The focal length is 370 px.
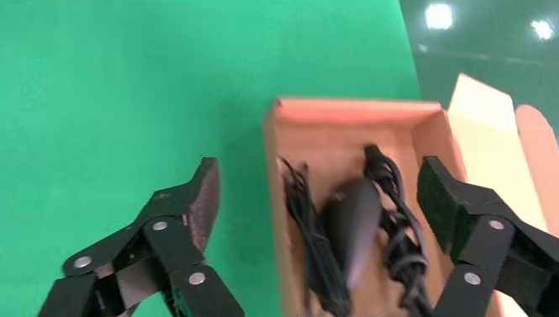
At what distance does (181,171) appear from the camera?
30.6 centimetres

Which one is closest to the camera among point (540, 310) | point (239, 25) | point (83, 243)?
point (540, 310)

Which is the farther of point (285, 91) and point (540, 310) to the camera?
point (285, 91)

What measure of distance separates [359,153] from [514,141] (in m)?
0.22

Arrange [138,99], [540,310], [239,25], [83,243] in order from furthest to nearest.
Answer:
1. [239,25]
2. [138,99]
3. [83,243]
4. [540,310]

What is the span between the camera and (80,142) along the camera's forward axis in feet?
0.96

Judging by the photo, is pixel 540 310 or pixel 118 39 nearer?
pixel 540 310

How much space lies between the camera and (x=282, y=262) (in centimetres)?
29.9

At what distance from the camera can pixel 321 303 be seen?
27.7cm

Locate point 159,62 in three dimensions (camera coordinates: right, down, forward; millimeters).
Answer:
(-108, -86, 334)

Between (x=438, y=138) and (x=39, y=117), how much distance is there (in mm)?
356

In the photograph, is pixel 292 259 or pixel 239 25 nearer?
pixel 292 259

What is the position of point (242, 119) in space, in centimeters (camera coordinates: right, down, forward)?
(-3.3, -3.5, 33.8)

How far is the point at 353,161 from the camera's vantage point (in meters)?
0.35

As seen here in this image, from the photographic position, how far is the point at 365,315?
0.31m

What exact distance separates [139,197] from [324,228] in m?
0.15

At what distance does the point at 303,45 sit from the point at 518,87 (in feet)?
1.00

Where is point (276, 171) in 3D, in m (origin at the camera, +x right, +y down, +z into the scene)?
(-0.003, 0.011, 0.314)

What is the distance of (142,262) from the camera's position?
101mm

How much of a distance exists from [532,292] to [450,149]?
282 millimetres

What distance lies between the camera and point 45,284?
0.843ft

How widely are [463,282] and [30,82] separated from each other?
0.33 m

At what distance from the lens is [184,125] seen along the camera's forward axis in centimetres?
32.0
